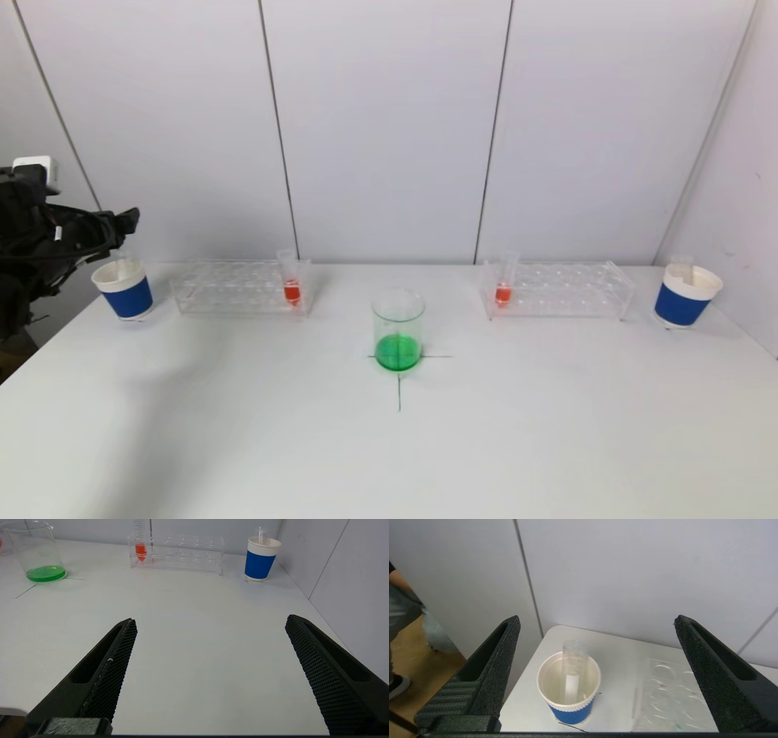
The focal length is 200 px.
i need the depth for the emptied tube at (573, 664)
around 28.7 cm

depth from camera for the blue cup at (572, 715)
around 25.0 cm

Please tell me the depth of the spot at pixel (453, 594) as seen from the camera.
around 50.6 cm

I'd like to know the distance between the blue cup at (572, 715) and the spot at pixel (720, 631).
around 29.5 cm

